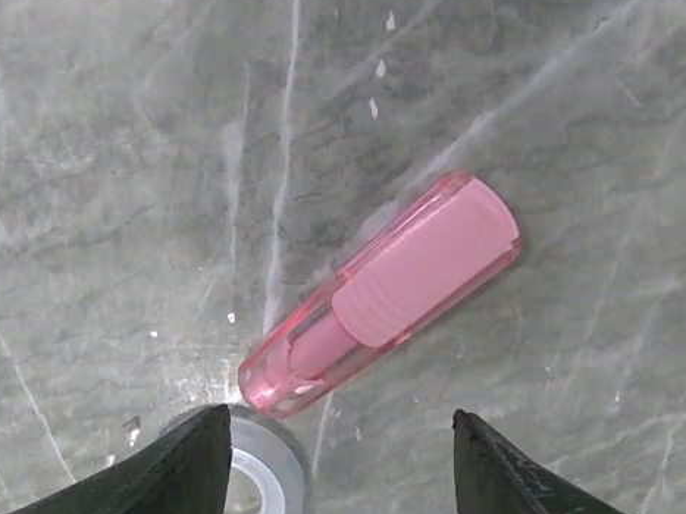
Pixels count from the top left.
### If the pink tube at column 394, row 285 drifted to the right in the image, would it gain clearance from the tape roll at column 262, row 492?
Yes.

### Would shifting the pink tube at column 394, row 285 a little to the left in the picture bring it closer to the tape roll at column 262, row 492 there?
Yes.

